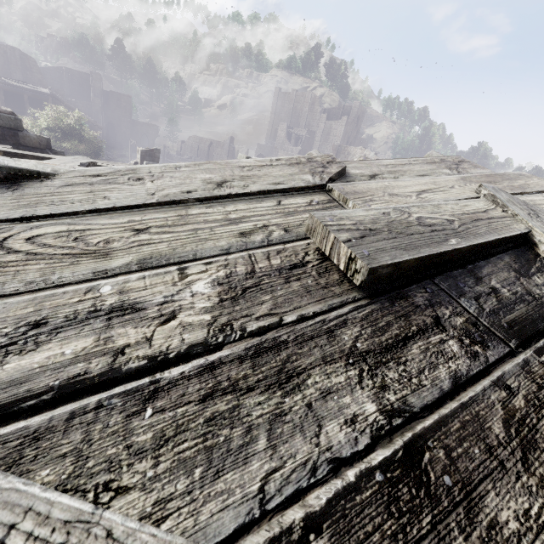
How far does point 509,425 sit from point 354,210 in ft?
4.53

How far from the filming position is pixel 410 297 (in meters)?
1.60

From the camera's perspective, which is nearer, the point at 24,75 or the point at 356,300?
the point at 356,300

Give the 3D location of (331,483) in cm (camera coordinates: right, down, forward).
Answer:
(19, 69, 88)

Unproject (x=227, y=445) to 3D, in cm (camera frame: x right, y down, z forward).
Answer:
(-15, 58, 91)

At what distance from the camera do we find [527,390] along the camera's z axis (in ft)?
4.12

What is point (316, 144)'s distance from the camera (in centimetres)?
6469

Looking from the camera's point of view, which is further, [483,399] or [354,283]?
[354,283]

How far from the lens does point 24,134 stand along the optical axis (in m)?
8.63

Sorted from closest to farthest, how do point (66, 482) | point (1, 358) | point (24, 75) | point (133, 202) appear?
point (66, 482) → point (1, 358) → point (133, 202) → point (24, 75)

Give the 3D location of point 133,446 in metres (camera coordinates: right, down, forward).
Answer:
(-0.44, 0.56, 0.87)

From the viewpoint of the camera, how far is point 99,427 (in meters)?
0.90

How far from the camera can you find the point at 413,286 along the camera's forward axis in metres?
1.68

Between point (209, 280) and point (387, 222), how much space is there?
1.26 m

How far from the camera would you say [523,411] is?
117 centimetres

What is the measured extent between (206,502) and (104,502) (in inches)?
11.1

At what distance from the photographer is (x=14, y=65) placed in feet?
133

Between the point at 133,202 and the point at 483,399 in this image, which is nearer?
the point at 483,399

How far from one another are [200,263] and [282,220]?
0.75 m

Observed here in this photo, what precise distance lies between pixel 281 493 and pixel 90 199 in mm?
1909

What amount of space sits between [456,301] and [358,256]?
0.72 metres

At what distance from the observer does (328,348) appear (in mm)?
1255

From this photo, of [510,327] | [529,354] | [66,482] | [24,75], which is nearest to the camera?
[66,482]
